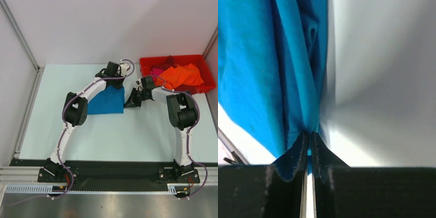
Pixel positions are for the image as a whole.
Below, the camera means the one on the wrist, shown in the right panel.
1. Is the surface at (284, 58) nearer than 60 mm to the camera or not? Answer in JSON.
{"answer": false}
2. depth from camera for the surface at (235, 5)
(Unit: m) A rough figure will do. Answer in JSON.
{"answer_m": 0.13}
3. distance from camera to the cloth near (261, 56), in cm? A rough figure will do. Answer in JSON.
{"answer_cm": 15}
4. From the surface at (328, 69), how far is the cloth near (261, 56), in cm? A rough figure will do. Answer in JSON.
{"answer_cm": 5}
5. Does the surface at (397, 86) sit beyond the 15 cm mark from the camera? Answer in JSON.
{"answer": false}
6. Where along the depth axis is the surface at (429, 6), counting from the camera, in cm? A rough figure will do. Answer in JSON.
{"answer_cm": 9}
